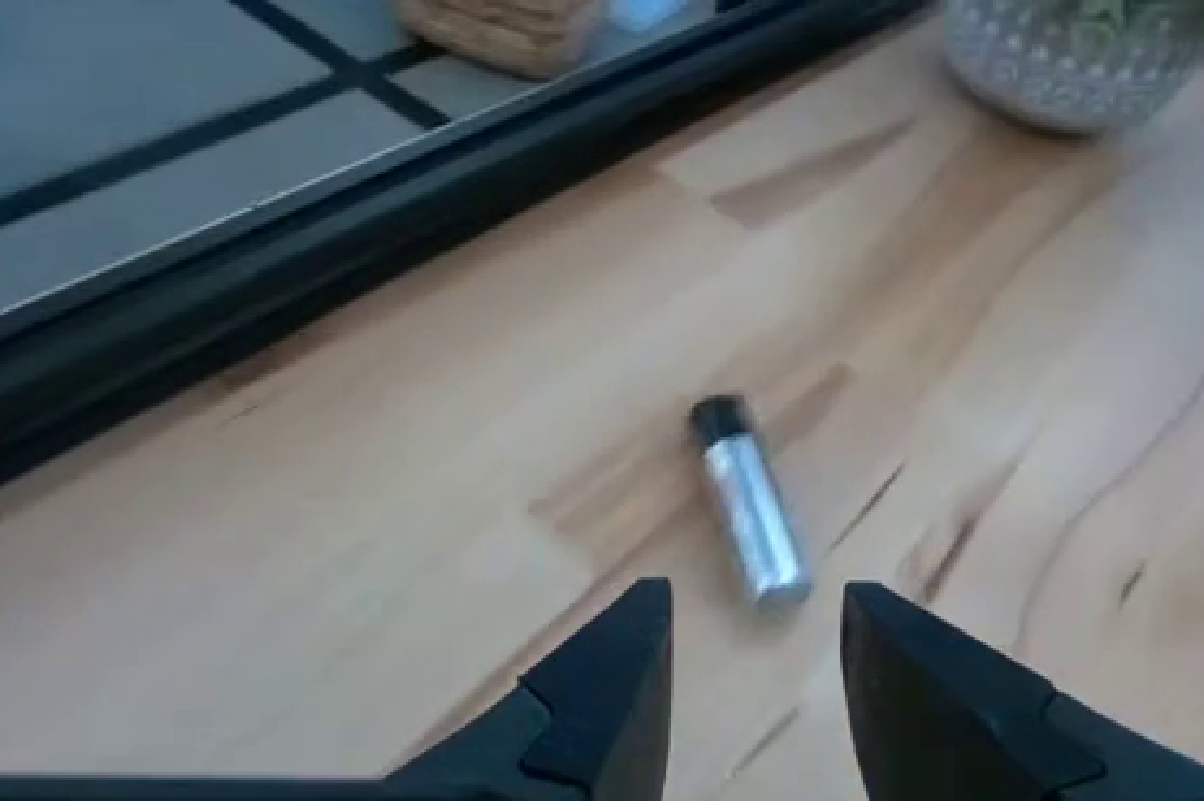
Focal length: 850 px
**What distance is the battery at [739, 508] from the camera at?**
17.2 cm.

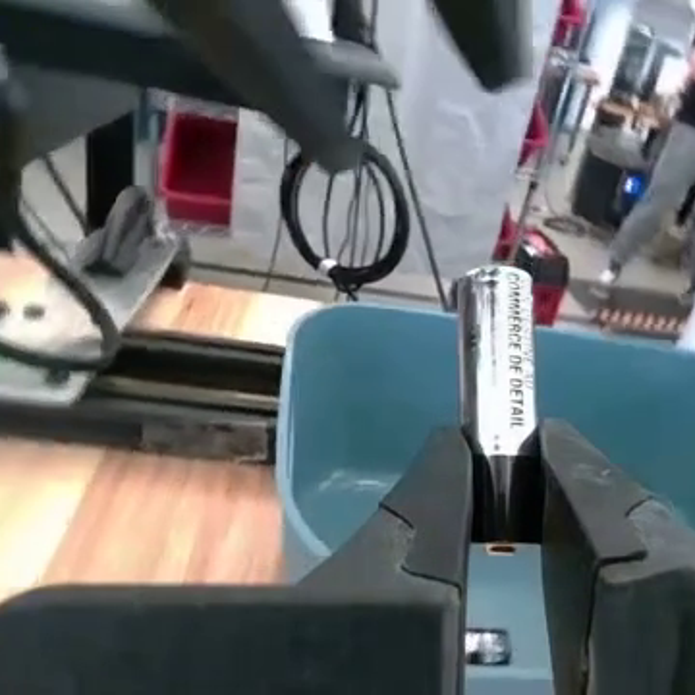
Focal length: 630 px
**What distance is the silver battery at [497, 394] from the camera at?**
10.7 cm.

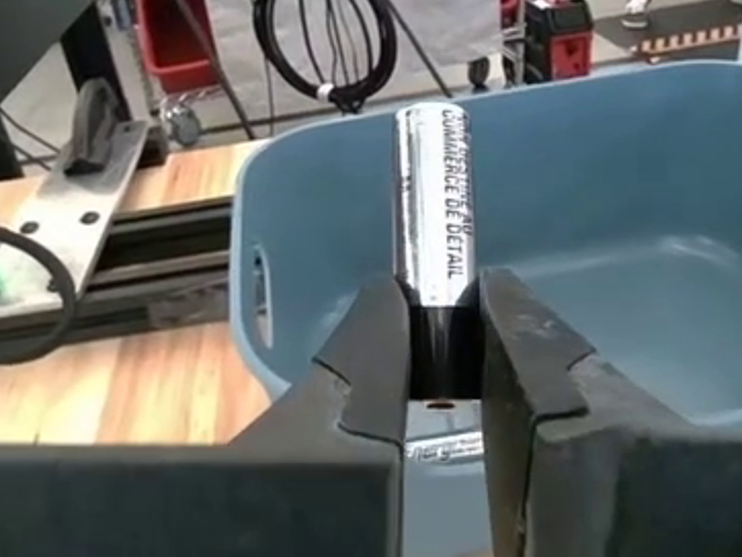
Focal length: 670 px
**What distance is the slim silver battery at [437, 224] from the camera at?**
10.7 cm.

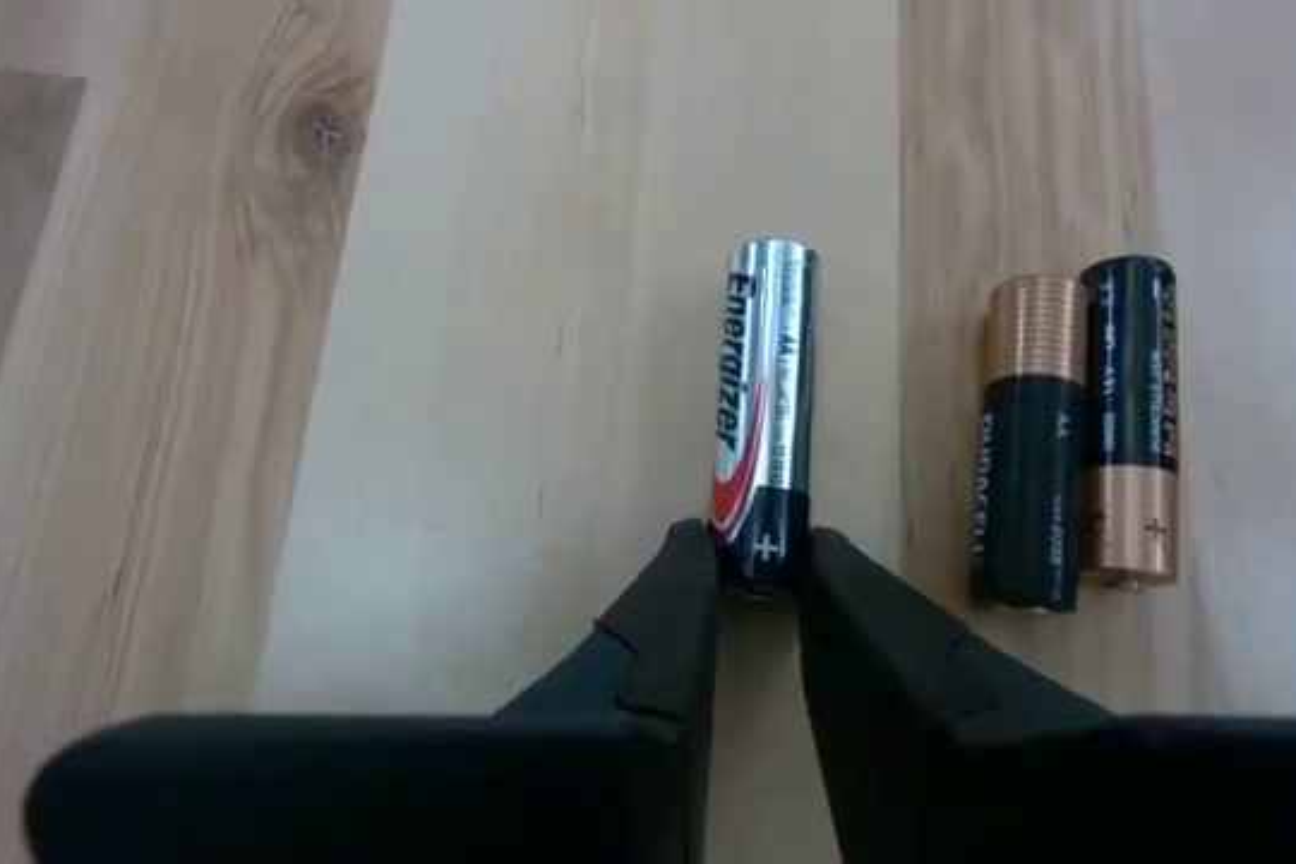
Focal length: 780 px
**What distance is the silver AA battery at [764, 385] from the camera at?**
10.4 cm.

